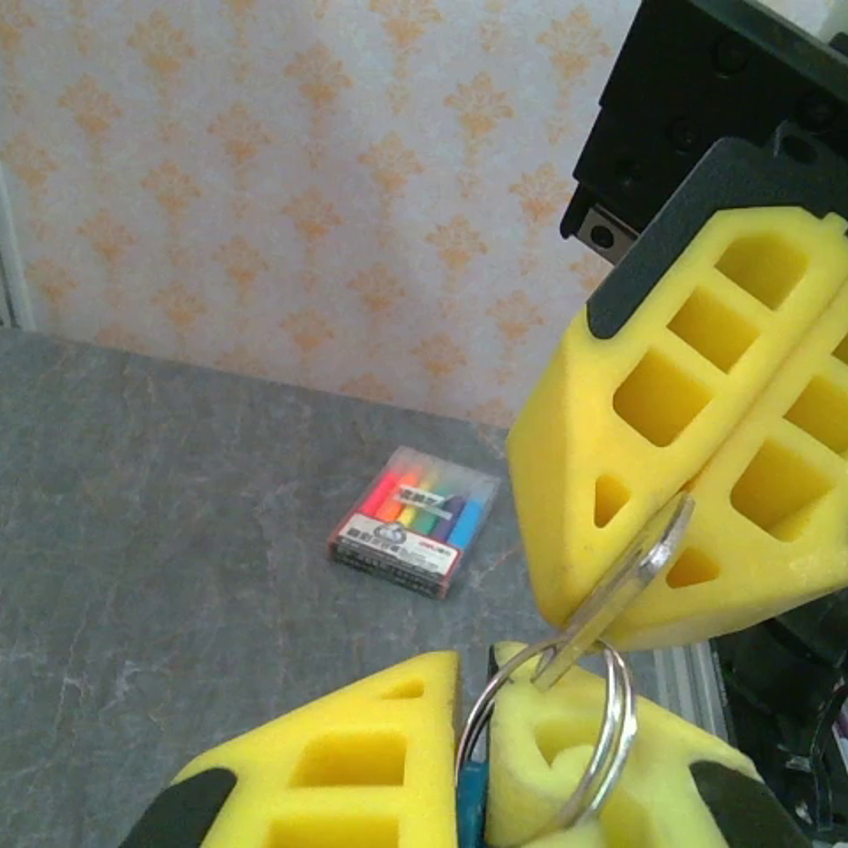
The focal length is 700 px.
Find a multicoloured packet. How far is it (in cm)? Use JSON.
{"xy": [417, 522], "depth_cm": 54.2}
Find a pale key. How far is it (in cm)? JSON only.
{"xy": [605, 601], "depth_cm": 7.6}
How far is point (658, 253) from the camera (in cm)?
9.4
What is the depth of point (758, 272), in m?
0.099
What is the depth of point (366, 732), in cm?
7.1
